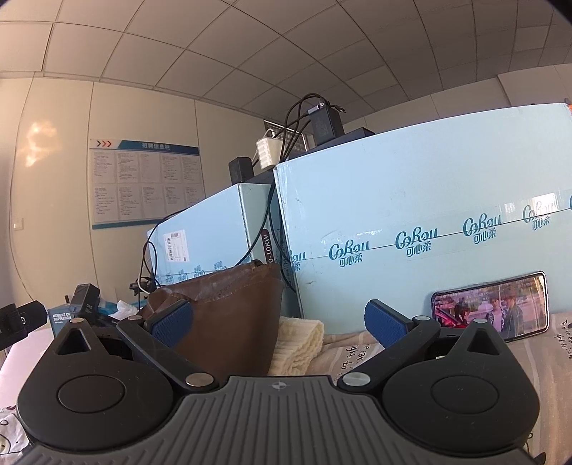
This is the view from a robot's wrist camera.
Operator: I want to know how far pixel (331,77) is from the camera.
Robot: 2.68 m.
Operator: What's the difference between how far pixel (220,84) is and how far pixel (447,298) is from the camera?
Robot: 2.22 m.
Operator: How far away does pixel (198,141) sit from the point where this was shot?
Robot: 2.64 m.
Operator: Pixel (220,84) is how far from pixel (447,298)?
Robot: 2.92 m.
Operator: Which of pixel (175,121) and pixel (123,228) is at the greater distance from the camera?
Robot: Pixel (175,121).
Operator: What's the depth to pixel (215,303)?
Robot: 0.32 m.
